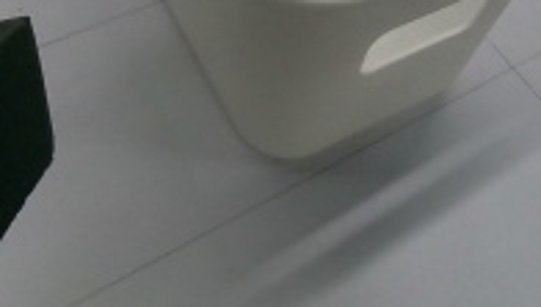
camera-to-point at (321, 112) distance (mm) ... 167
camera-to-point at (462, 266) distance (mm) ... 193
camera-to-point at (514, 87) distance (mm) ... 223
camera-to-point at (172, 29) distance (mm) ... 228
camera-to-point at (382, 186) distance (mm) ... 203
